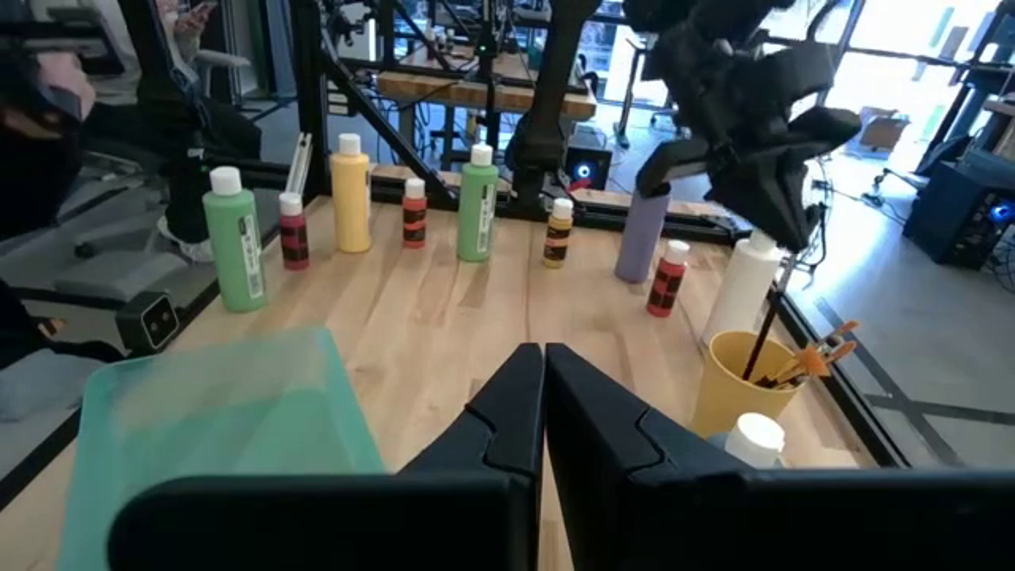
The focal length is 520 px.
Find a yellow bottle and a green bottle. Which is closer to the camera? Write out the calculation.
Yellow bottle: pixel (351, 173), depth ≈ 67.1 cm
Green bottle: pixel (230, 211), depth ≈ 53.5 cm
Depths: 53.5 < 67.1
Closer to the camera: green bottle
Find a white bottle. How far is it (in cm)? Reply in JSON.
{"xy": [755, 259], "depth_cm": 55.7}
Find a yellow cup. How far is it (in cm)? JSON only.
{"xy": [731, 397], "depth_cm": 43.2}
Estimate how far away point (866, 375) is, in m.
1.968
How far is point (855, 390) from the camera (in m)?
0.564
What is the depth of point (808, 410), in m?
0.552
